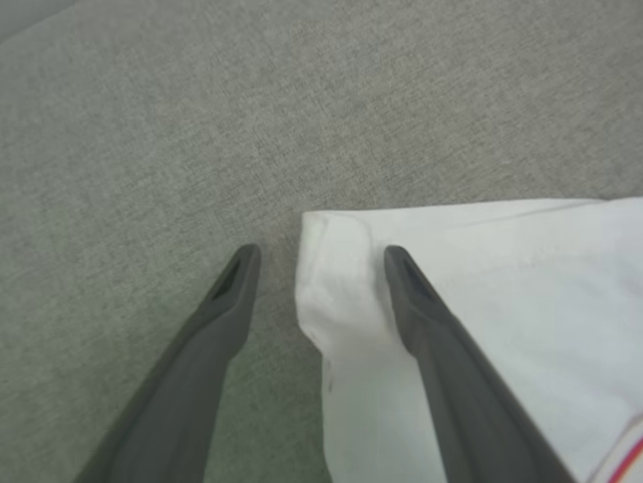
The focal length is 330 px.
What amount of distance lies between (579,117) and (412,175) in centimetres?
6.7

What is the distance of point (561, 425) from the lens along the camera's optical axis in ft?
0.32

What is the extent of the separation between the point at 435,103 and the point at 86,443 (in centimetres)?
16.4

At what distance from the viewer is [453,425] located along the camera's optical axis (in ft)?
0.20

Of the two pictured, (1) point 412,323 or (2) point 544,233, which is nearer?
(1) point 412,323

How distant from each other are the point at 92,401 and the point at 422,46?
169mm

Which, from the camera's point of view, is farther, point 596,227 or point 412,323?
point 596,227

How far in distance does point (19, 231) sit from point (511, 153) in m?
0.18

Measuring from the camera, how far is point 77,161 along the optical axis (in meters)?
0.12

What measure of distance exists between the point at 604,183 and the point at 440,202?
60 mm

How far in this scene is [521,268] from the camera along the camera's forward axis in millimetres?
106

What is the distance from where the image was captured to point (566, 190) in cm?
11.1

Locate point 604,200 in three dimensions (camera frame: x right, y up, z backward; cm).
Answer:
(9.9, 1.4, -11.0)

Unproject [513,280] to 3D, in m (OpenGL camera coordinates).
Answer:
(0.063, -0.013, -0.106)

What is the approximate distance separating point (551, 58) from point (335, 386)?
14.2 cm

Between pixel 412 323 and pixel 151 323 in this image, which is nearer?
pixel 412 323

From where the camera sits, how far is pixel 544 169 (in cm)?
11.2

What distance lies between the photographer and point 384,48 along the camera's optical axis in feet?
0.40

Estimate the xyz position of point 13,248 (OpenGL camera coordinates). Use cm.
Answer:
(-10.9, -0.2, -11.6)

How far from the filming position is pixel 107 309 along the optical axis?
0.11 metres

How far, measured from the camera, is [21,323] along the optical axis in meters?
0.11
